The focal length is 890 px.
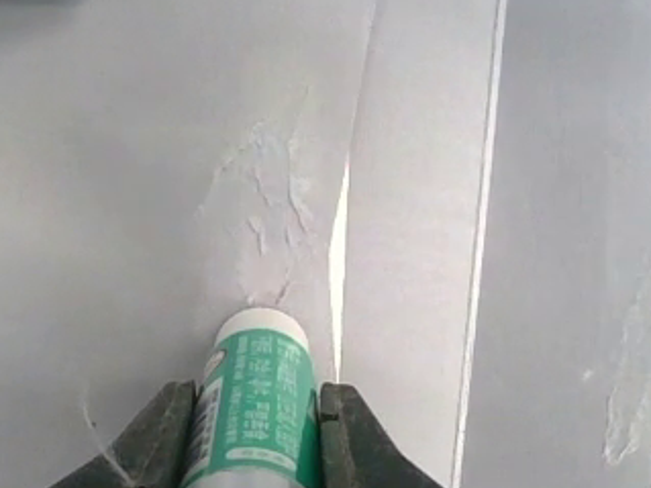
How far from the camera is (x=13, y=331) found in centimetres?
16.2

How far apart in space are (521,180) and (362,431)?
0.232 feet

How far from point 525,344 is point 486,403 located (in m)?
0.01

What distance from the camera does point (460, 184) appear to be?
6.50 inches

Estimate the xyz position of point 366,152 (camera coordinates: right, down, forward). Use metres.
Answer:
(0.007, -0.016, 0.162)

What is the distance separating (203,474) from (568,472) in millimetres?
97

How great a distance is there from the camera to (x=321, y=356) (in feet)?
0.55

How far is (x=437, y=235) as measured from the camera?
166 mm

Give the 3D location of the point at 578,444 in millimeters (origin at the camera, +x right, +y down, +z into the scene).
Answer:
(51, 40, 178)

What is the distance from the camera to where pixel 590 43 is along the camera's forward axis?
16.3 centimetres

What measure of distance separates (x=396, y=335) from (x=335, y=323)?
0.040 feet

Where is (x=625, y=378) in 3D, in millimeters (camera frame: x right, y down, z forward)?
(60, 27, 176)

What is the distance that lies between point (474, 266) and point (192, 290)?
5.3cm

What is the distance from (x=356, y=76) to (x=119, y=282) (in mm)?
57

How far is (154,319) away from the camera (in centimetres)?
16.4

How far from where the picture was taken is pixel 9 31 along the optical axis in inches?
6.04

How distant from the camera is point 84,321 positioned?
0.535 feet

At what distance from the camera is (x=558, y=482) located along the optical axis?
179mm
